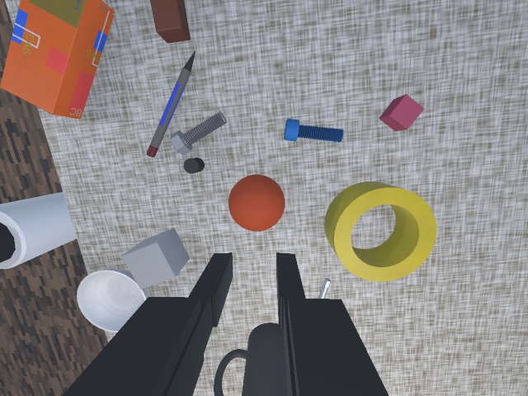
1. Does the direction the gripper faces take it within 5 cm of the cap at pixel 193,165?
No.
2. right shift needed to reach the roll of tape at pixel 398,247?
Yes.
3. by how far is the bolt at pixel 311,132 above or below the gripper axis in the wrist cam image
Target offset 9.1 cm up.
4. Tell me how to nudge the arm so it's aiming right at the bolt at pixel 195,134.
Jog 8.0 cm left and 8.9 cm up.
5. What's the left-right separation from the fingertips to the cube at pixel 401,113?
15.2 cm right.
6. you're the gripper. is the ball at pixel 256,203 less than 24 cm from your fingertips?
Yes.
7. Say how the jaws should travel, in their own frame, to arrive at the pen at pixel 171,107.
11.1 cm left, 12.1 cm up and 15.5 cm forward to get there.
